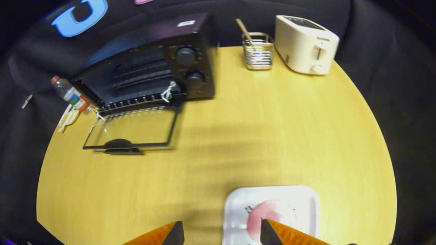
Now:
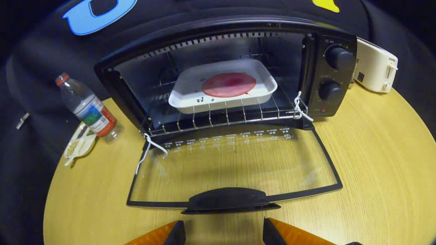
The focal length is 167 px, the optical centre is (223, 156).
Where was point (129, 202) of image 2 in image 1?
[84, 147]
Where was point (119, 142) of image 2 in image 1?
[92, 114]
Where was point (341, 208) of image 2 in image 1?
[190, 164]
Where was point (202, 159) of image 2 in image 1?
[124, 124]
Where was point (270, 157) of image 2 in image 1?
[156, 124]
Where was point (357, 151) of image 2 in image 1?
[231, 123]
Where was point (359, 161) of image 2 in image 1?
[228, 131]
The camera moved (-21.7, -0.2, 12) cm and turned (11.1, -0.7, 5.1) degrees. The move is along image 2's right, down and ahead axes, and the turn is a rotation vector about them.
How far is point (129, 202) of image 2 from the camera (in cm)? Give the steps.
Same point in image 1: (84, 147)
Lens distortion: too large to triangulate
Depth by eye ≈ 22.0 cm
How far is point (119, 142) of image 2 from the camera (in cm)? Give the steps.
Same point in image 1: (92, 114)
Lens distortion: too large to triangulate
Depth by eye ≈ 32.0 cm
